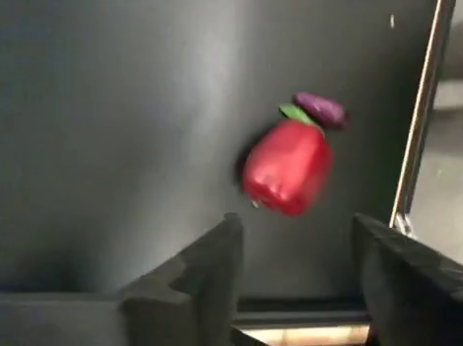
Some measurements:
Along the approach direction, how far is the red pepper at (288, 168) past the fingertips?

~149 mm.

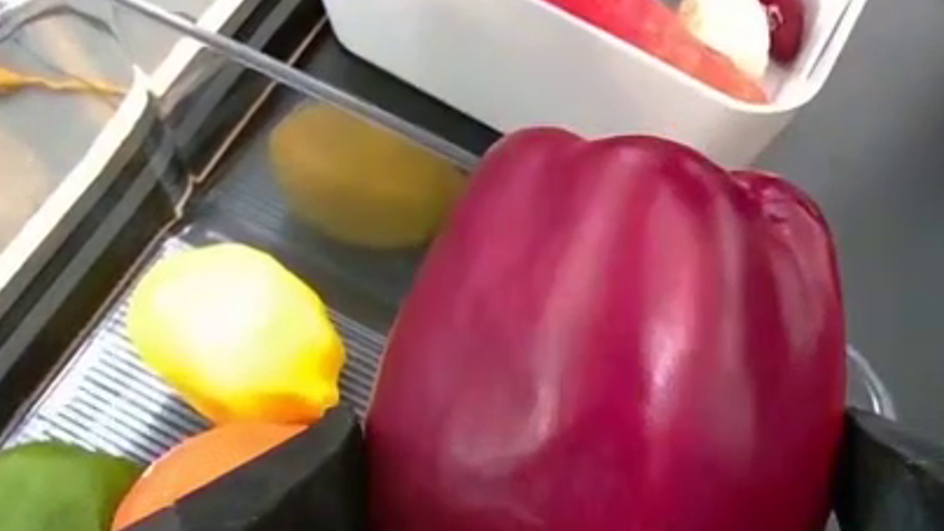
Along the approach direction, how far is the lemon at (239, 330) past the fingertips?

~99 mm.

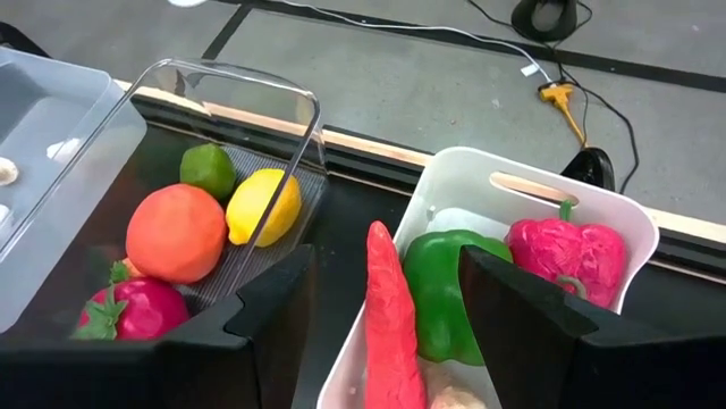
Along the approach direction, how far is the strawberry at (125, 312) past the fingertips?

~106 mm.

